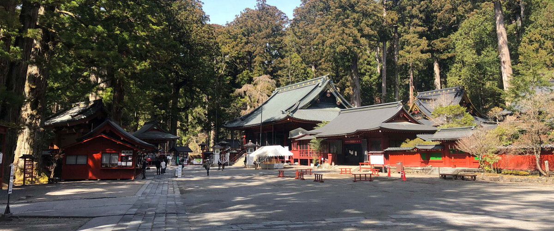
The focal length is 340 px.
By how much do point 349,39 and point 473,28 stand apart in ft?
57.4

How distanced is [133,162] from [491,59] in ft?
157

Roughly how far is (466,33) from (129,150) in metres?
48.0

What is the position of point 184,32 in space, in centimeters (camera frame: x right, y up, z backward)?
(-1207, 1092, -4459)

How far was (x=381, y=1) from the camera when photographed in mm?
59500

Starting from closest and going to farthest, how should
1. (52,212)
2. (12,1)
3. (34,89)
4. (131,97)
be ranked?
(52,212), (12,1), (34,89), (131,97)

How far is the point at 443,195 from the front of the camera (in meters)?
13.4

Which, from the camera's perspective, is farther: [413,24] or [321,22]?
[321,22]

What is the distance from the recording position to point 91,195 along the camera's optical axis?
42.8 feet

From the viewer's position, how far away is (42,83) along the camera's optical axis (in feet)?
58.7

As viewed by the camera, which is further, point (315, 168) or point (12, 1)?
point (315, 168)

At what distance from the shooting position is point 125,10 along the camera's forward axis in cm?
2288

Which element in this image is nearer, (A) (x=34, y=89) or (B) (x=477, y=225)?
(B) (x=477, y=225)

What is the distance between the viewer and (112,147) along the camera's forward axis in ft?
65.2

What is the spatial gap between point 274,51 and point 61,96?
174 feet

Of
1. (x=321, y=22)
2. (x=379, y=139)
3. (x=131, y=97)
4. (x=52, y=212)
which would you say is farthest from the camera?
(x=321, y=22)

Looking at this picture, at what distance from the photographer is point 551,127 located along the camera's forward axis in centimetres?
1920

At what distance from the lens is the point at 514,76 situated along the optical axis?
26000mm

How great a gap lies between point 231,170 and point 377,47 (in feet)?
149

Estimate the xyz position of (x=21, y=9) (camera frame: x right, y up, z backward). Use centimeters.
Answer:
(-1226, 507, -1636)

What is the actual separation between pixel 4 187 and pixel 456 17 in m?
60.1

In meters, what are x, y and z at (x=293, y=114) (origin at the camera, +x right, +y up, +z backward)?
(2.01, 0.14, -41.72)

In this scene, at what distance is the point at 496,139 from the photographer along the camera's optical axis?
21.0 m
